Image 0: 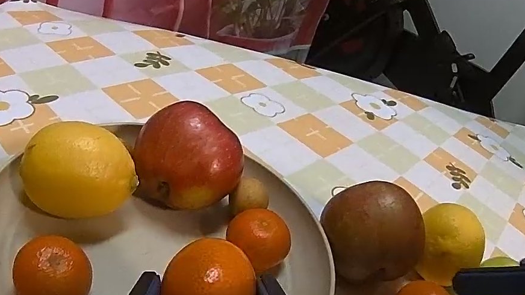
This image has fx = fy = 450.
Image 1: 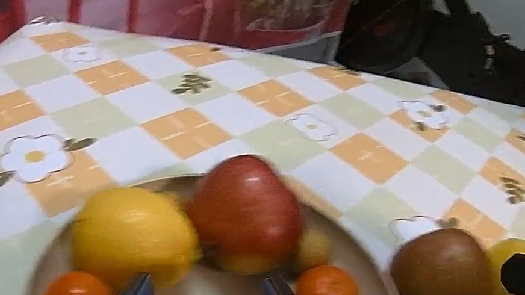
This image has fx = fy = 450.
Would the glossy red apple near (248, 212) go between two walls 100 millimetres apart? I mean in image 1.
Yes.
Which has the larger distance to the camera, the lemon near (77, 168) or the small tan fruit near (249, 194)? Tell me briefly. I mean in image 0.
That would be the small tan fruit.
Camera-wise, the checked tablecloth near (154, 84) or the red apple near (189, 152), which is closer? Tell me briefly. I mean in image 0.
the red apple
